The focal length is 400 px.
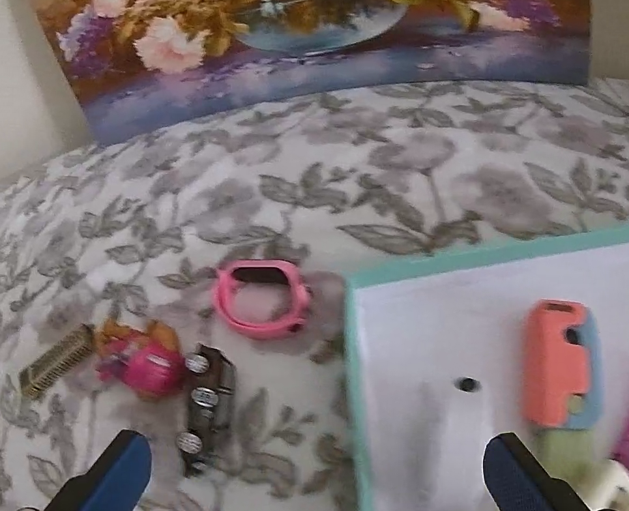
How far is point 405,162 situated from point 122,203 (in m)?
0.27

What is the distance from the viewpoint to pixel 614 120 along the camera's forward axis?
29.8 centimetres

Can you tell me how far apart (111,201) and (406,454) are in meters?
0.36

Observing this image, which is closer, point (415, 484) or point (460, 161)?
point (415, 484)

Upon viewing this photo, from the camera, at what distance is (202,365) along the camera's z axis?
0.20m

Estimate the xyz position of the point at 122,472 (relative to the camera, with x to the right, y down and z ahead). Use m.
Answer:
(-0.049, 0.053, 0.081)

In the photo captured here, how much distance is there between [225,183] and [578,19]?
1.287ft

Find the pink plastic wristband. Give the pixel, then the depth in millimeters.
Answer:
(263, 297), 257 millimeters

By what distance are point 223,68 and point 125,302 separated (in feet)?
0.87

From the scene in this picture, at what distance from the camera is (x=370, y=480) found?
156 millimetres

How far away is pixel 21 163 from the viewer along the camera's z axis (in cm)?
55.5

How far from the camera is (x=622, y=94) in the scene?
0.32 meters

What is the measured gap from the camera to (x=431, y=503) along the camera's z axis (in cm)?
13.4

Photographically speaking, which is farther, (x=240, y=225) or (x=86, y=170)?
(x=86, y=170)

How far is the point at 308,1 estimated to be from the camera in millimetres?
335

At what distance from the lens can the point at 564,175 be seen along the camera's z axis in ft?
0.87

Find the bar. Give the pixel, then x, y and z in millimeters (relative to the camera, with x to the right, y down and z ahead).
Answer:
(57, 362), at (-196, 74, 251)

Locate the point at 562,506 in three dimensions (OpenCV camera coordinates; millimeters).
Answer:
(54, 51, 60)

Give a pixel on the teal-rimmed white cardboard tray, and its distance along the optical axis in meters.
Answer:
(354, 379), 0.182 meters

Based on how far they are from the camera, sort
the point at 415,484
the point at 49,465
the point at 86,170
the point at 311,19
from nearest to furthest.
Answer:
the point at 415,484, the point at 49,465, the point at 311,19, the point at 86,170
